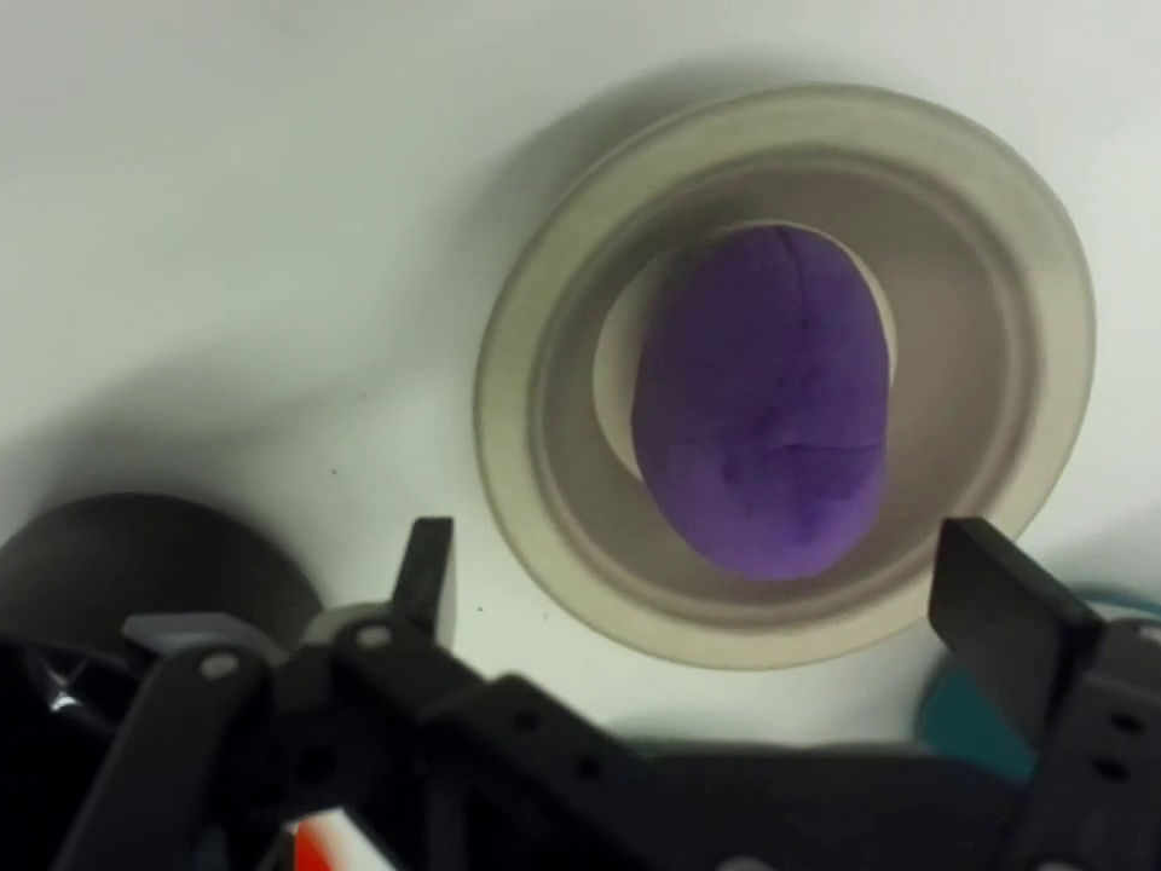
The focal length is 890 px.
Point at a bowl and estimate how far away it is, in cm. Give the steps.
Position in the image: (858, 165)
Endpoints: (537, 580), (1023, 162)
Size in the image = sqrt((1023 - 537)**2 + (580 - 162)**2) = 641 px
Physical size ~ 16.0 cm
Distance = focal length * physical size / size in the image = 890 * 16.0 / 641 = 22.2 cm
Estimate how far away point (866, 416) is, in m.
0.20
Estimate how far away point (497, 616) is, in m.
0.29
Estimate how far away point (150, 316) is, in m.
0.25
